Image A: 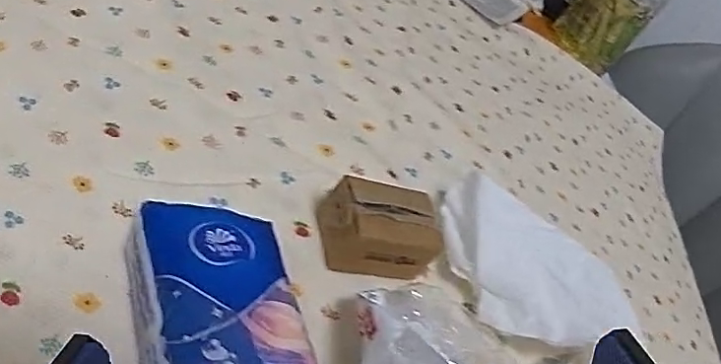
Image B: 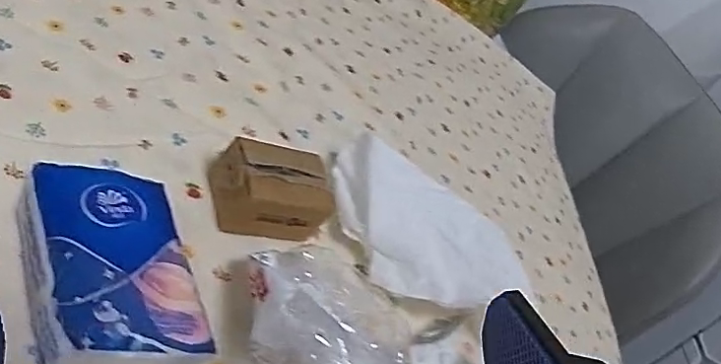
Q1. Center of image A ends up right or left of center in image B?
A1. left

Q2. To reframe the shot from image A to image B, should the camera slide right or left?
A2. right

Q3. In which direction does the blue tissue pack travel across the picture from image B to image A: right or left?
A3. right

